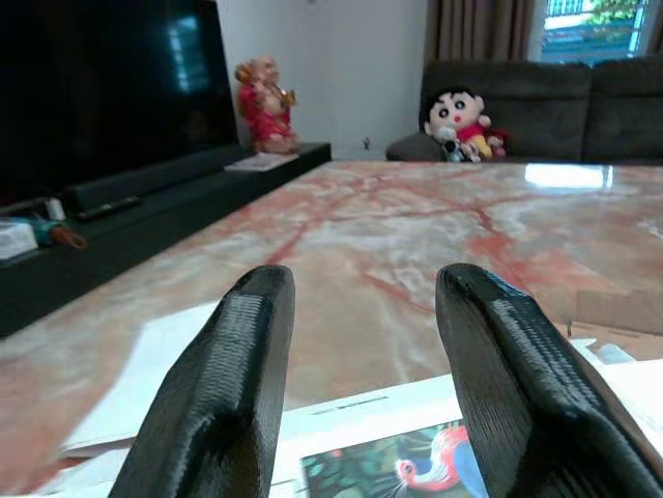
What depth does the camera see the white carton @ 415,457 at? Answer in centimeters. -> 18.0
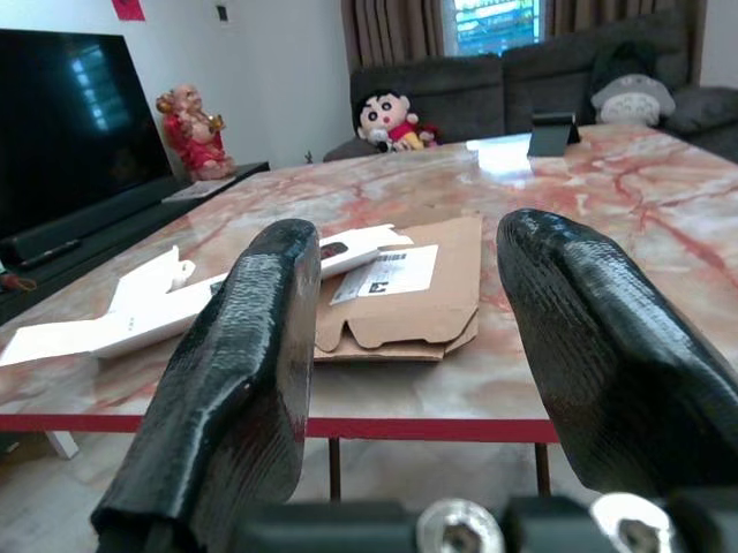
What depth does the camera see pixel 329,169 at? Answer in centimeters. -> 104.6
